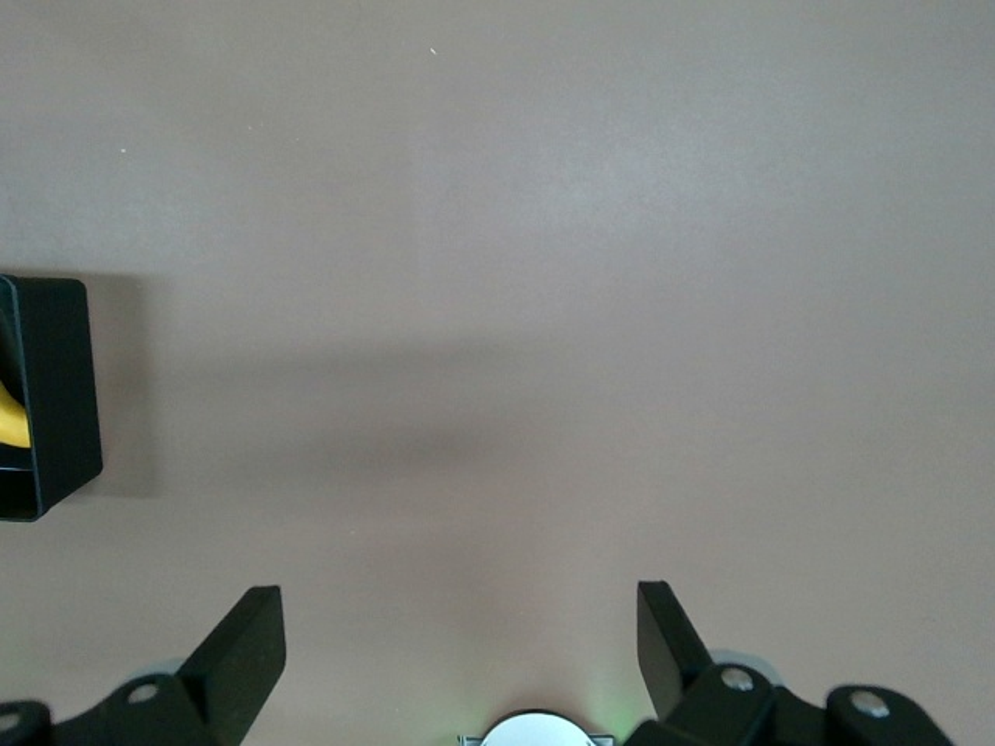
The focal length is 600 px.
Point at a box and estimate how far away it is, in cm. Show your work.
Position in the image: (55, 389)
Opposite edges: (51, 278), (51, 507)
Span in pixels = 507 - 278 = 229 px
Physical span ≈ 23.5 cm
Distance = focal length * physical span / span in pixels = 600 * 23.5 / 229 = 61.6 cm
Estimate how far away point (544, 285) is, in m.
0.619
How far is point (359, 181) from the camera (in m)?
0.607
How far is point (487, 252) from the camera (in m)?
0.615
